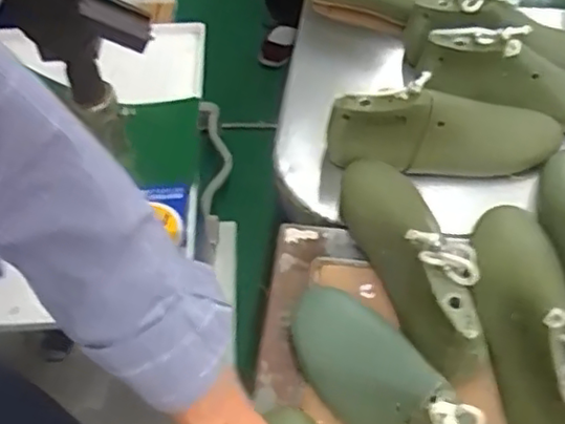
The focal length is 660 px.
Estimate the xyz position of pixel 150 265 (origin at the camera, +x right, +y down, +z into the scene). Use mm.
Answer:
(-75, 30, 383)

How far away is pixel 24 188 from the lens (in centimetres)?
32.9

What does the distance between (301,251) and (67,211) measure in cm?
34.6

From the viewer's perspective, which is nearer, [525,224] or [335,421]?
[335,421]

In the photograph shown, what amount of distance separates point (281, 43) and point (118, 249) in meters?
1.676

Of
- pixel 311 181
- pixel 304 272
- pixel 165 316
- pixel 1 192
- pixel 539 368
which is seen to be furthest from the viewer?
pixel 311 181

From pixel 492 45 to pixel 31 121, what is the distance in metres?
0.552

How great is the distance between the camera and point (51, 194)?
332 millimetres

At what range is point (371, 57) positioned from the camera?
0.874 metres

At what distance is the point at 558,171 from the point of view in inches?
26.36

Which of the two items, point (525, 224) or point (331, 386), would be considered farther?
point (525, 224)

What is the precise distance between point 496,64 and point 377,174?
0.607 feet

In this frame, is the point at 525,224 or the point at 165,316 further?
the point at 525,224

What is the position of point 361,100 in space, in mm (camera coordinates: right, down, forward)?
(82, -116, 686)

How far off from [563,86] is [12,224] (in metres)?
0.612

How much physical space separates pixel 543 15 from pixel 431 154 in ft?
1.142

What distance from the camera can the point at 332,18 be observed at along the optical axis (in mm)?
927

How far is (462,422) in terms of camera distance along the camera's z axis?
0.454 metres

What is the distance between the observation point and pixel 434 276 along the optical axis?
0.541m

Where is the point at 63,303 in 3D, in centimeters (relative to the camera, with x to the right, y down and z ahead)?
(-12.4, 5.2, 38.3)

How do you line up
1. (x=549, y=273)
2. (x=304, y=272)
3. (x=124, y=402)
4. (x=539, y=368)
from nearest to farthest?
(x=539, y=368) < (x=549, y=273) < (x=304, y=272) < (x=124, y=402)

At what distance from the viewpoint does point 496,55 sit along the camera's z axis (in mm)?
715

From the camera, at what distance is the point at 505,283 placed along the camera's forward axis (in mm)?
581
